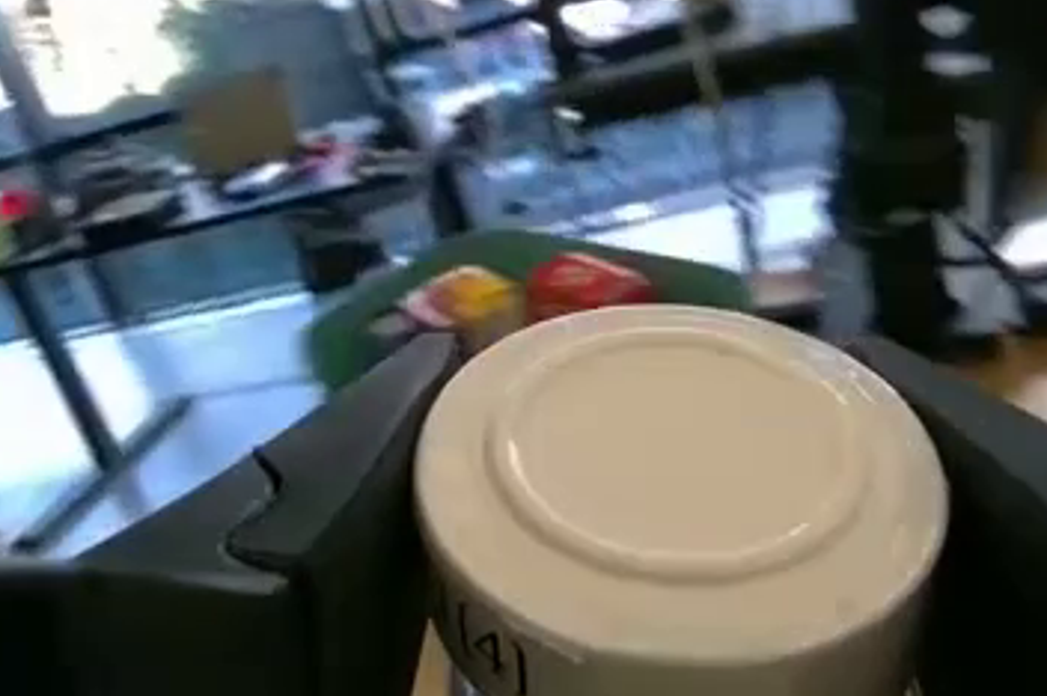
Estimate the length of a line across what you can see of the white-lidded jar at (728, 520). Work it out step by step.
Physical size: about 4.2 cm
Opposite edges: (420, 520), (947, 520)
Size in pixels = 947 - 420 = 527 px
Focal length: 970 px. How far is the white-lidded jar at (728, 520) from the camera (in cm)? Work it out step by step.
Distance = focal length * physical size / size in pixels = 970 * 4.2 / 527 = 7.7 cm
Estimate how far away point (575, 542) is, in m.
0.074
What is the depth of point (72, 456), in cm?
302.8
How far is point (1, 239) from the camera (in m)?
2.313
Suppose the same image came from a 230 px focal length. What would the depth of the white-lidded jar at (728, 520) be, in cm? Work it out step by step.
Distance = focal length * physical size / size in pixels = 230 * 4.2 / 527 = 1.8 cm
